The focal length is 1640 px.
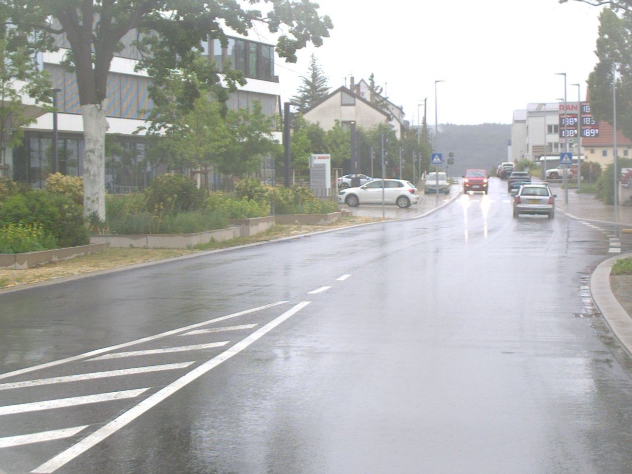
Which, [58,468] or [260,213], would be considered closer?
[58,468]

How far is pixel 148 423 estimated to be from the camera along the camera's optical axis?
1028 cm

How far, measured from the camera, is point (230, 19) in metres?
39.9

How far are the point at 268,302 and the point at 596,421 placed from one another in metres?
8.21

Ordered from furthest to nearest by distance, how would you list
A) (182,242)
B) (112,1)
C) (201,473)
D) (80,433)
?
(112,1) > (182,242) > (80,433) > (201,473)

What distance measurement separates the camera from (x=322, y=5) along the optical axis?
1606 inches

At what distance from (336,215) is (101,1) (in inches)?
714

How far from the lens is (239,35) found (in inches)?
1561

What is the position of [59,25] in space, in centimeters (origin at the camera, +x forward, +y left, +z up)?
(4160, 655, 536)

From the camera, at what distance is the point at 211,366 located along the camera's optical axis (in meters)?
13.1

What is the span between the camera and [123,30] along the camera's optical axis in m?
39.3

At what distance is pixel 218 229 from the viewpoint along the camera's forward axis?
122ft

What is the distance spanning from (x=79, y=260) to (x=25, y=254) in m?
0.93

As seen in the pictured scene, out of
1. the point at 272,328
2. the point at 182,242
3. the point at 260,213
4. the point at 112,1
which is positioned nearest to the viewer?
the point at 272,328

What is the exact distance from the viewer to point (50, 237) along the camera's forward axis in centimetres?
2916

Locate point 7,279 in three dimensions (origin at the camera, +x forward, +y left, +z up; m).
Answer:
(22.84, 4.32, -0.58)

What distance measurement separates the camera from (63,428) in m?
9.80

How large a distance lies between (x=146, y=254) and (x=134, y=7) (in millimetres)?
10688

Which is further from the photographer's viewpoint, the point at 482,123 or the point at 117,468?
the point at 482,123

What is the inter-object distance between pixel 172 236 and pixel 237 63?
8.42 metres

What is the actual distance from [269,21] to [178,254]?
1203cm

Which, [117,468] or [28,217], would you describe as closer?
[117,468]

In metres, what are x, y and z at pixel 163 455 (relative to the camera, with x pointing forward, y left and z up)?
(8.90, 0.83, -1.18)
